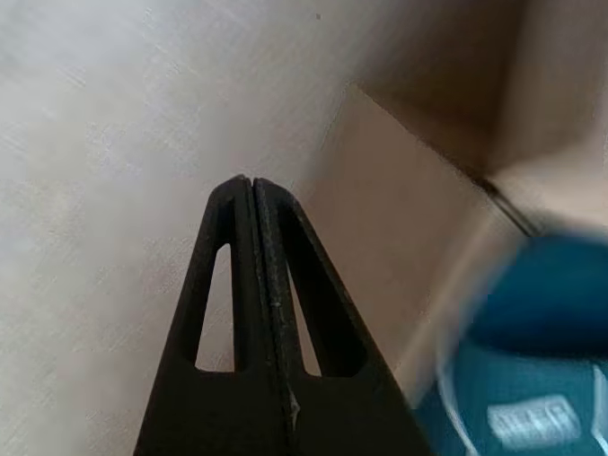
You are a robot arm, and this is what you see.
### Length of the straight line joining point [69, 383] and point [56, 143] in cm?
About 15.5 cm

### Distance between point [138, 152] and point [176, 81] please
In cm, please.
About 4.1 cm

### Point [130, 28] is how far from point [127, 438] in cm?
About 25.6 cm

### Point [138, 152] is less than 67 cm from camera, true? (yes/no)
Yes

### Depth-wise, point [127, 438] or point [209, 125]: which comes first?
Point [209, 125]

